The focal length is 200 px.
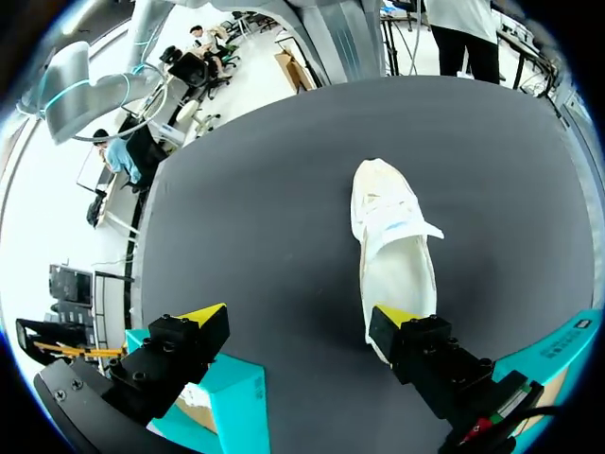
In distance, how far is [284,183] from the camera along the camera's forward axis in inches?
15.51

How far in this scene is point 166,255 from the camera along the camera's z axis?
0.507 meters

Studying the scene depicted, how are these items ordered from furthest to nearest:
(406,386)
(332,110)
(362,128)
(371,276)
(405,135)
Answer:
(332,110), (362,128), (405,135), (406,386), (371,276)

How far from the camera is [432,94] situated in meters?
0.311

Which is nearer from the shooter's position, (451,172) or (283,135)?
(451,172)

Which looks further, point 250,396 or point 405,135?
point 405,135

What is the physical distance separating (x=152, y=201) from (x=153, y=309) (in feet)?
1.403

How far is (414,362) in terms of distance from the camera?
0.053 meters

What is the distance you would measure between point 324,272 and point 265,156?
29.5 centimetres

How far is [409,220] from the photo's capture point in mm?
145

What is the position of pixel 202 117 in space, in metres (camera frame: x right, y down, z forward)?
(-1.428, -1.664, 2.313)

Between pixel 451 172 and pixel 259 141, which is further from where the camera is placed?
pixel 259 141

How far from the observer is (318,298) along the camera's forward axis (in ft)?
1.017

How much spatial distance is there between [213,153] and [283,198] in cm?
32.4

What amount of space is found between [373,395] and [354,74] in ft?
3.150

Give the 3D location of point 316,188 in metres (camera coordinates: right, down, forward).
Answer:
(0.028, -0.080, 0.362)

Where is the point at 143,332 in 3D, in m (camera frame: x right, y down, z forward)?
(-0.410, 0.262, 0.349)

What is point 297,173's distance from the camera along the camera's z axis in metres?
0.388

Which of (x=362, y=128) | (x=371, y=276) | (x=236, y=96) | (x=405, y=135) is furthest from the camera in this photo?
(x=236, y=96)

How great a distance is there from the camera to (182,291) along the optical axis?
44.1cm

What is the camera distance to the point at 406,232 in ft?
0.440

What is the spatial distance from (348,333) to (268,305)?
0.486 ft

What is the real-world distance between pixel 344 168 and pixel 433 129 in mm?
213
